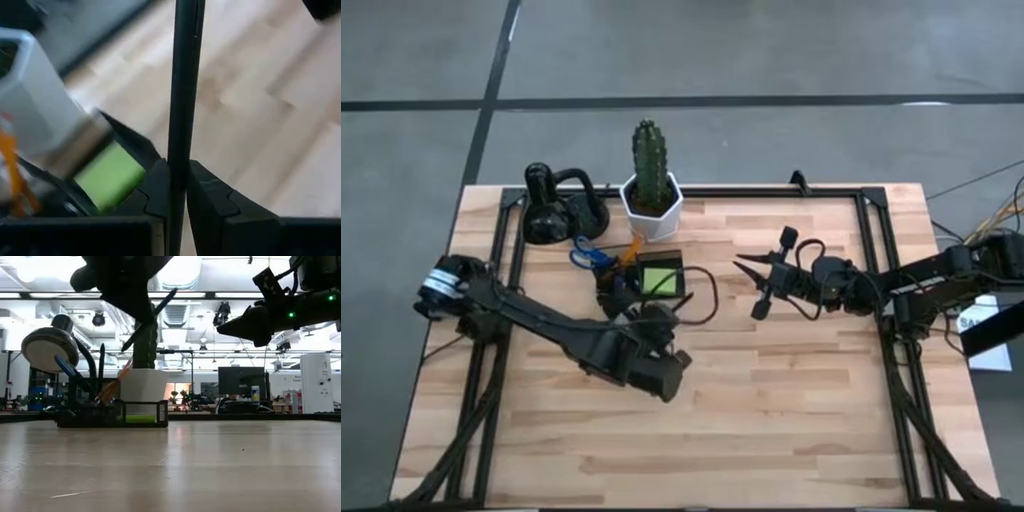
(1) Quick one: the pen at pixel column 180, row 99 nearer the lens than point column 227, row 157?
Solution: yes
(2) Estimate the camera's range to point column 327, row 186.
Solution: 0.251 m
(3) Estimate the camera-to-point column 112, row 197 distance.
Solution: 0.272 m
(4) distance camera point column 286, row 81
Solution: 0.332 m
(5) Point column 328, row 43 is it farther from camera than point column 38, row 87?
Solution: yes
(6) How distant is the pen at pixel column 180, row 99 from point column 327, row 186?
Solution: 0.240 m
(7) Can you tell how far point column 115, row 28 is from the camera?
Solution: 0.472 m
